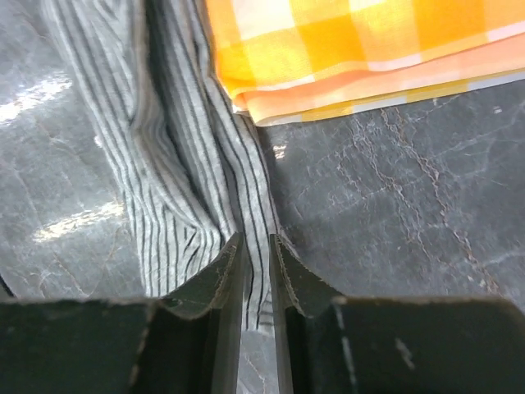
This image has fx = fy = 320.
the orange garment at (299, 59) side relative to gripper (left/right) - Right.
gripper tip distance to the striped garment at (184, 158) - 5.8 cm.
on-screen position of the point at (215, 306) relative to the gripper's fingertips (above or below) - Below.
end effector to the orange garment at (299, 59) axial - 6.3 cm.
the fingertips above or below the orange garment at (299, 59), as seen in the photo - Below.
